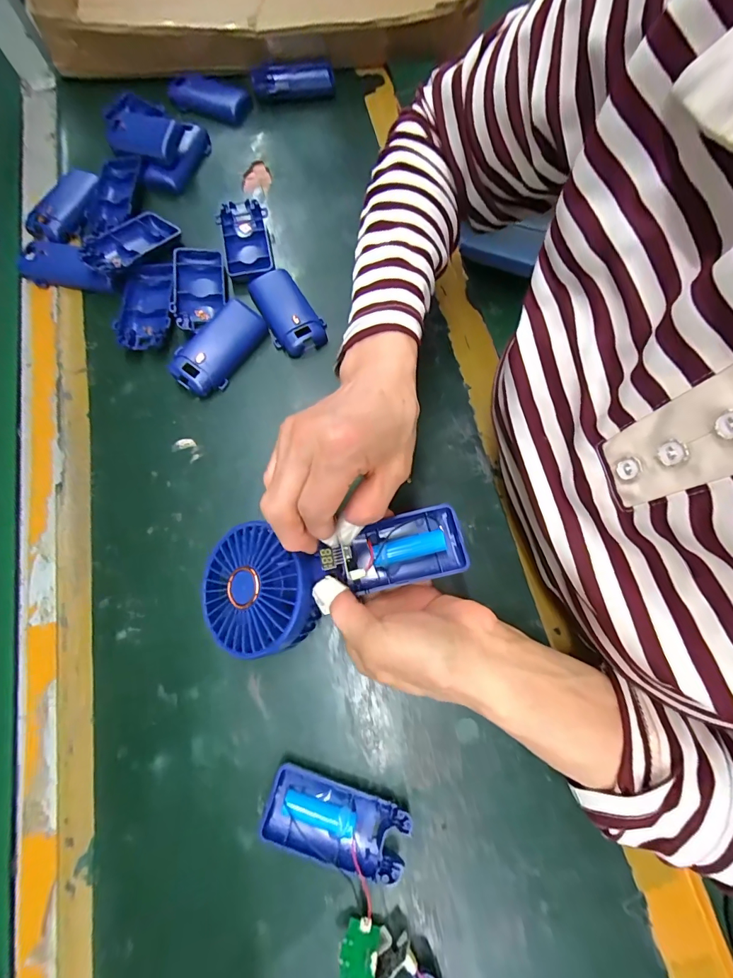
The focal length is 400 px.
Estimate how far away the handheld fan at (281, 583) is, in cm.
25.3
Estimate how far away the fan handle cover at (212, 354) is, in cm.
36.3
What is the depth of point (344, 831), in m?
0.255
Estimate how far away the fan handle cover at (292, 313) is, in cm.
37.5
